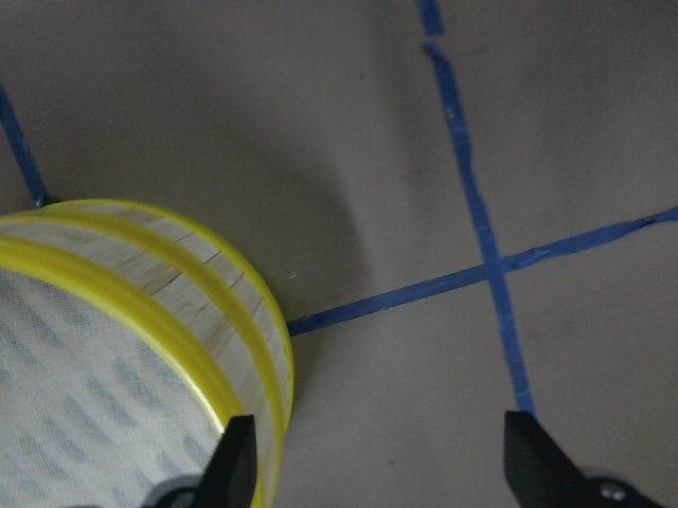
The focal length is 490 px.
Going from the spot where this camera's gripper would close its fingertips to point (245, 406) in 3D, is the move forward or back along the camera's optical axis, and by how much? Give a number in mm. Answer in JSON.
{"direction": "forward", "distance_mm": 41}

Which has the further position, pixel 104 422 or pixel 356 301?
pixel 356 301

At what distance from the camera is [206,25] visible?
10.50 inches

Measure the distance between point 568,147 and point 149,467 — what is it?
273mm

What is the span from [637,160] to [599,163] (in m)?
0.021

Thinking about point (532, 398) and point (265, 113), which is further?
point (532, 398)

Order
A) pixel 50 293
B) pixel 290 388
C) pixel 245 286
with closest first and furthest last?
pixel 50 293 < pixel 245 286 < pixel 290 388

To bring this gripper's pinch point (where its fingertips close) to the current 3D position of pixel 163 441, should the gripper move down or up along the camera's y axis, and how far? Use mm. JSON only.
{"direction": "down", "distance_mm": 30}

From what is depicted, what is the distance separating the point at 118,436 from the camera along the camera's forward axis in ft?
0.756

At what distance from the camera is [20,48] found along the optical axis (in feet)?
0.894

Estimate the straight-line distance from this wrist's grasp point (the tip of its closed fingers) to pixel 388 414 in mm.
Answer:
164

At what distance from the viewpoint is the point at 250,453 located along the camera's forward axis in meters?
0.141

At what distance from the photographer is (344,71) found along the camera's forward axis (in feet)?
0.886

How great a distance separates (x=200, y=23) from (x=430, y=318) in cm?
21.2

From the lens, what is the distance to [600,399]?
0.307 metres

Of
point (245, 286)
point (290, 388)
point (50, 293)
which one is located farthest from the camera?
point (290, 388)

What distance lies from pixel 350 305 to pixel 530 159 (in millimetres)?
133

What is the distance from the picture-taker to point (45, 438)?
0.232 metres

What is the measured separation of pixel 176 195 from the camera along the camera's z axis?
28.9cm

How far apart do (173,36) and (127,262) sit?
0.466 feet

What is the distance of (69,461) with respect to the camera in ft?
0.769

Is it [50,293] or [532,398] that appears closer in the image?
[50,293]

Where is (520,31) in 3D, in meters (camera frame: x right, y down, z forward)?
(0.096, -0.119, 0.262)

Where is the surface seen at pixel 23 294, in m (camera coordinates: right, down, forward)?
(-0.139, 0.018, 0.215)

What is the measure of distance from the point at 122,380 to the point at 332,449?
15.4cm

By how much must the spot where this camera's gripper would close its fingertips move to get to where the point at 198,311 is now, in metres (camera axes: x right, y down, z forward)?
(-0.071, -0.034, 0.046)

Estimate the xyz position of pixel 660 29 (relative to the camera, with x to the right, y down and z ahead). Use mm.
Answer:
(169, -119, 258)
